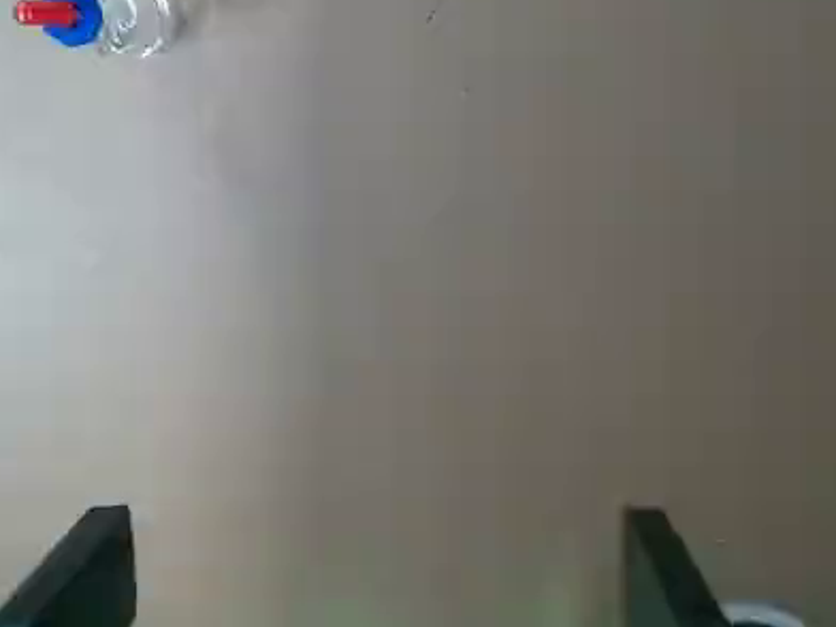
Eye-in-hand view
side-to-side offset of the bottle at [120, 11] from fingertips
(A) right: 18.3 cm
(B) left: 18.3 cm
B
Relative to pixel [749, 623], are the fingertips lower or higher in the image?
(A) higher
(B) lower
A
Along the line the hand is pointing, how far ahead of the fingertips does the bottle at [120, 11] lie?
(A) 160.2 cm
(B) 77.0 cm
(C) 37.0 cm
C
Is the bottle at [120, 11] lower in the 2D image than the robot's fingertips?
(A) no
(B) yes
A
